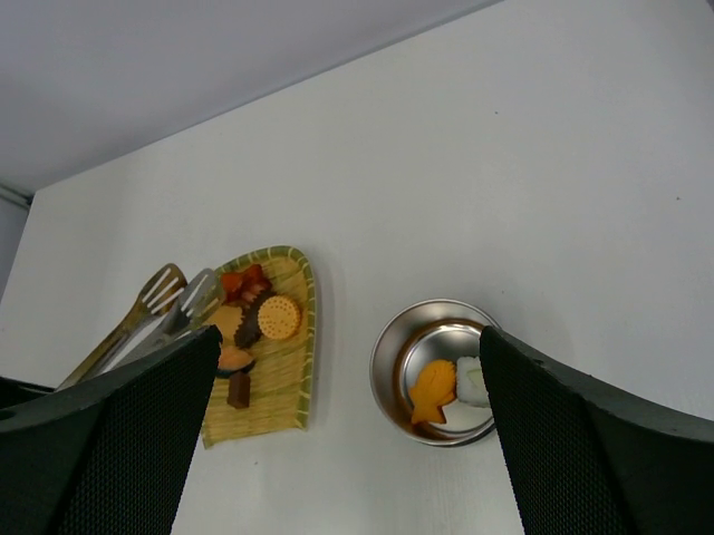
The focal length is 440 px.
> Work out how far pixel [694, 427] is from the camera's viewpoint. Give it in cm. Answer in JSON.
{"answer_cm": 6.8}
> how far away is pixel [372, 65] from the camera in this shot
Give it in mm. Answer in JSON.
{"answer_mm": 617}
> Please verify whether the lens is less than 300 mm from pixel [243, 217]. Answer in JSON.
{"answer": false}
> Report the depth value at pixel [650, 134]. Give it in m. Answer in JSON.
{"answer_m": 0.414}
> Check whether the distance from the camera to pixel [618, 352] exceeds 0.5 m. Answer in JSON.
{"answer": false}
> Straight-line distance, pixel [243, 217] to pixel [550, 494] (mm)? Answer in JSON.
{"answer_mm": 558}
